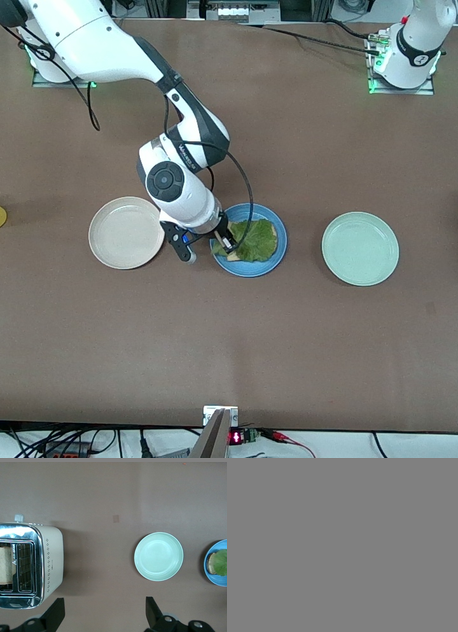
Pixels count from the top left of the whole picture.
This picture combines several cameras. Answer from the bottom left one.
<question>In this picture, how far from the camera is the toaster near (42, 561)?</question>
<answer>0.384m</answer>
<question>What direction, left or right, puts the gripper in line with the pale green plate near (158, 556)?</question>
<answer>Right</answer>
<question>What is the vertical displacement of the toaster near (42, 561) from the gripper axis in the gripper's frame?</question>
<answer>0.007m up</answer>
